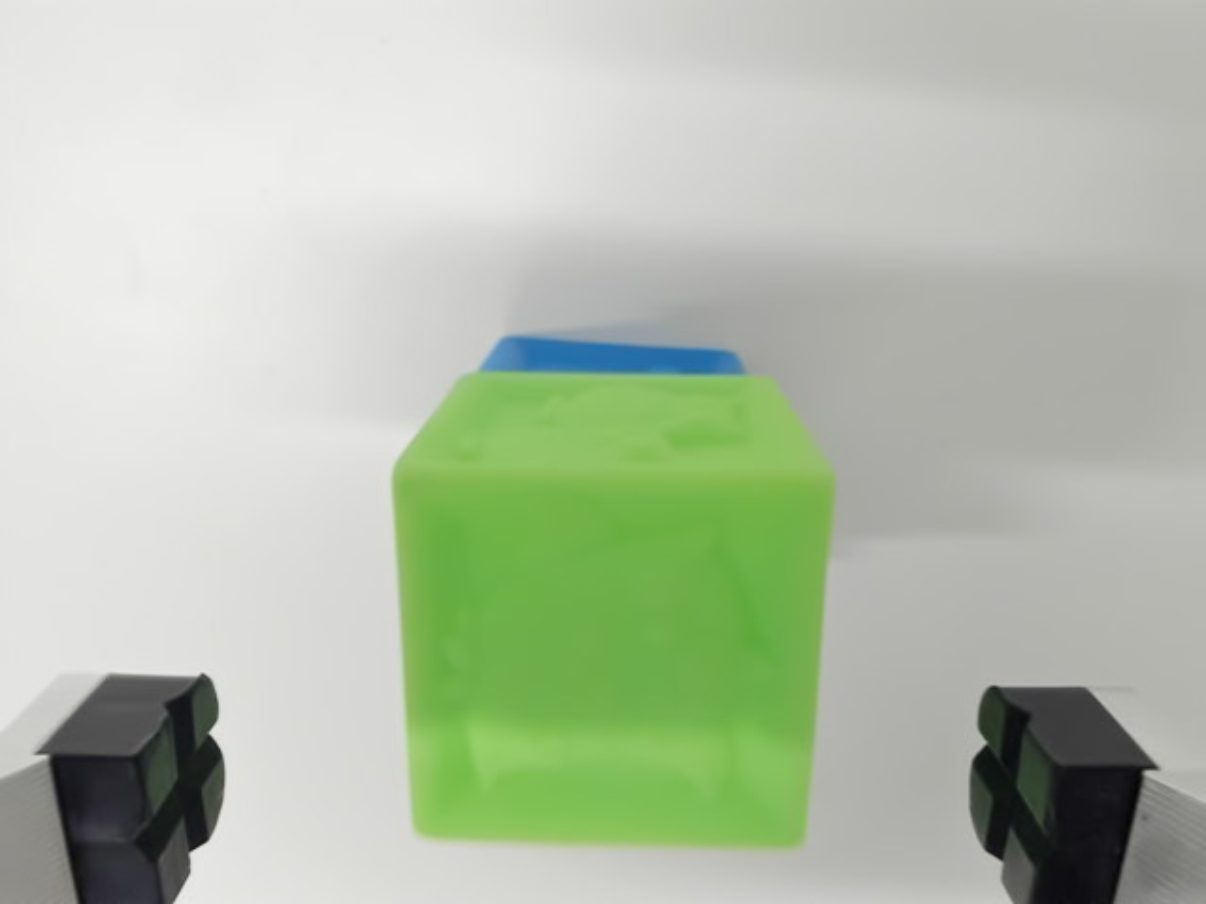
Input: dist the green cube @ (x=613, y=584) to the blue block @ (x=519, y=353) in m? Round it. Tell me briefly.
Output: 0.09m
